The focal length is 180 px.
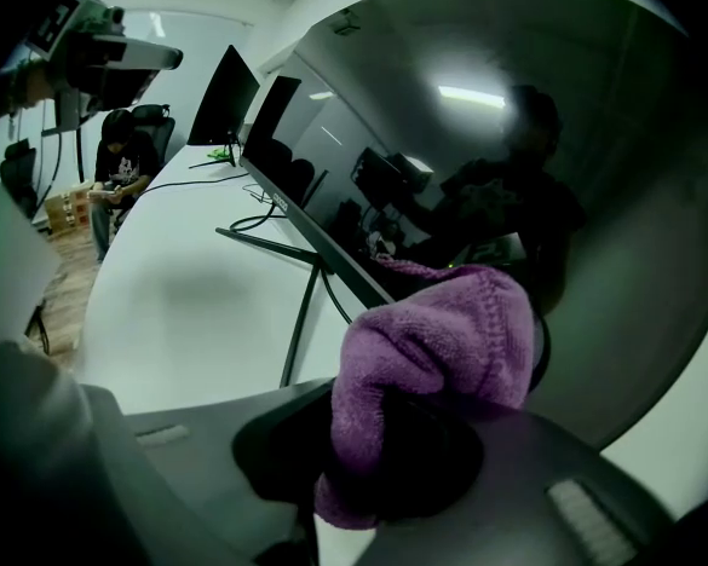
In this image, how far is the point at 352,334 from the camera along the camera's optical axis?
92mm

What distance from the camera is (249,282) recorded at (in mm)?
239

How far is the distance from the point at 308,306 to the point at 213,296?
122 mm

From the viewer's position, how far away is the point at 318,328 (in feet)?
0.719

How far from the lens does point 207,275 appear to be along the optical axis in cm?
21.9

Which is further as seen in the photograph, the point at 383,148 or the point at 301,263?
the point at 301,263

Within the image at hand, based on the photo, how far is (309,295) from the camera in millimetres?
233

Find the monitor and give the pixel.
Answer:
(553,159)

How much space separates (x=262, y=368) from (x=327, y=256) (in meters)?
0.129

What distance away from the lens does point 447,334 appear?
70 mm

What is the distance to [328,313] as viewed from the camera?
24.0 centimetres

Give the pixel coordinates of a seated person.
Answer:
(124, 171)

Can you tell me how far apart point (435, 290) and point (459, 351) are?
0.106ft

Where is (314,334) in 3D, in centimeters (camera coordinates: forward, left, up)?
(21.1, 4.8, -6.1)

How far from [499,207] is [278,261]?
295 millimetres

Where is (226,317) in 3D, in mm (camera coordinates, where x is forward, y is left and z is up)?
(188, 148, -39)

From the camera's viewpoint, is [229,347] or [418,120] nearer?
[418,120]

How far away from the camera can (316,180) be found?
0.151 m

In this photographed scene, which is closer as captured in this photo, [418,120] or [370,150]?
[418,120]

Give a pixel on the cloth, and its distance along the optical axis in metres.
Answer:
(439, 340), 0.070 metres
